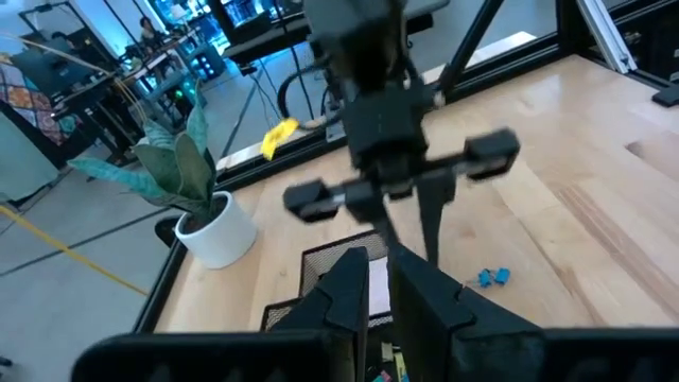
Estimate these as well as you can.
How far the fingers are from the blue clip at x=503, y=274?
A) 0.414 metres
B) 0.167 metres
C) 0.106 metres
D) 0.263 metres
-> D
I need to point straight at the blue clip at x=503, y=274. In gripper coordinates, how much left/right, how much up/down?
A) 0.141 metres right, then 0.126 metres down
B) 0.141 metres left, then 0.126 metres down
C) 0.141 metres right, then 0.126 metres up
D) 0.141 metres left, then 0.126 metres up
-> A
